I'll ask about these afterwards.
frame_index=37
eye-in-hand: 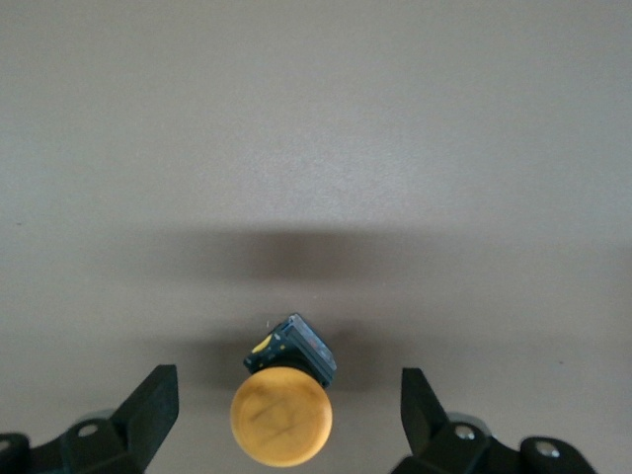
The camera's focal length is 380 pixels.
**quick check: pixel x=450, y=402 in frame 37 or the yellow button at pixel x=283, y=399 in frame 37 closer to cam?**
the yellow button at pixel x=283, y=399 in frame 37

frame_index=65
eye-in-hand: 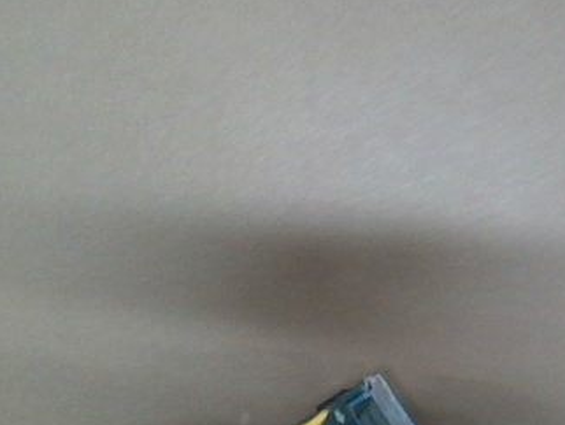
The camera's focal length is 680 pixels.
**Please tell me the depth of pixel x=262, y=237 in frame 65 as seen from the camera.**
~8 inches

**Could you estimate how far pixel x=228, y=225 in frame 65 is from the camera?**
~8 inches

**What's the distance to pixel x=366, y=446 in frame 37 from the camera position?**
~9 inches

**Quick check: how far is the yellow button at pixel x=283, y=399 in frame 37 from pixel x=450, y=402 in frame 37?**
~5 inches

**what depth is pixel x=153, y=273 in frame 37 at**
~8 inches

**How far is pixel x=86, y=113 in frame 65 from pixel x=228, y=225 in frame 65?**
~2 inches

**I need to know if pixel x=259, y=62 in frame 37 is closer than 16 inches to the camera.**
yes

